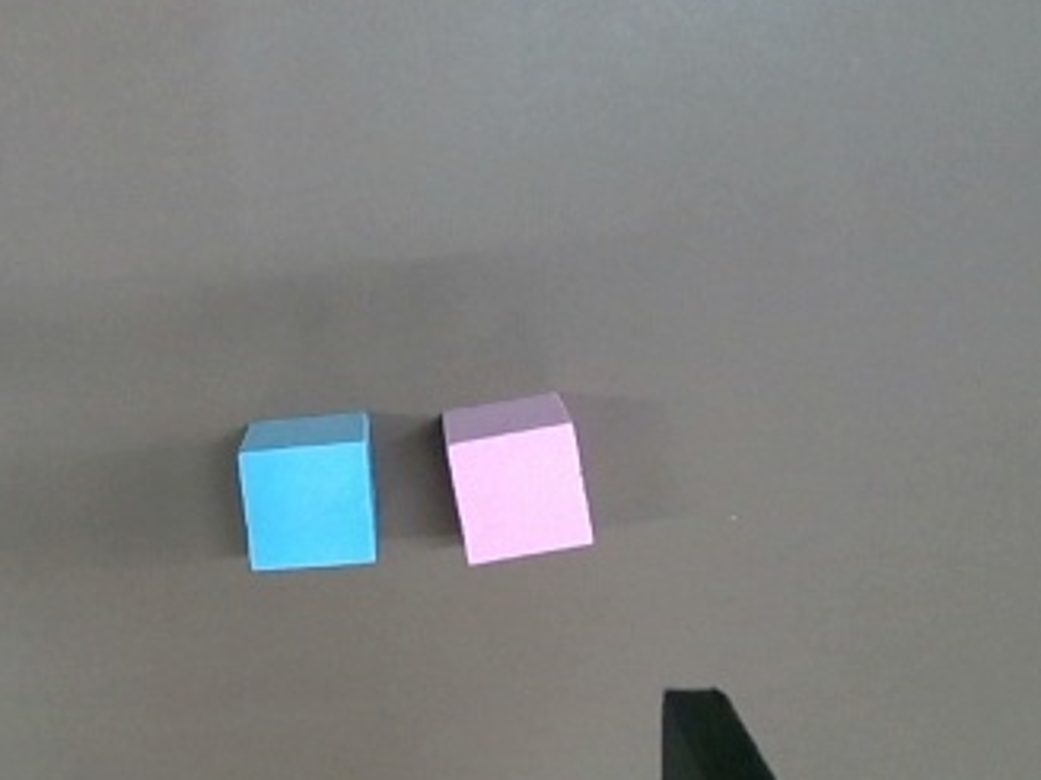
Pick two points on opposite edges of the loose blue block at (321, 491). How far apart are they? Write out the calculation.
Actual size ≈ 6.5 cm
Edge pixels: (241, 498), (377, 487)
Size in pixels = sqrt((377 - 241)^2 + (498 - 487)^2) = 136 px
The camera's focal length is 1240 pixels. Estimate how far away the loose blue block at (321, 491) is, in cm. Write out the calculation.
Distance = focal length * actual size / size in pixels = 1240 * 6.5 / 136 = 59.3 cm
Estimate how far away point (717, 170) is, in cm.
61.5
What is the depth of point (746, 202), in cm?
61.7
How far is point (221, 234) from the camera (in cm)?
63.0
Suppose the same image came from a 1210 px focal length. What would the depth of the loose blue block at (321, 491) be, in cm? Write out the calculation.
Distance = focal length * actual size / size in pixels = 1210 * 6.5 / 136 = 57.8 cm
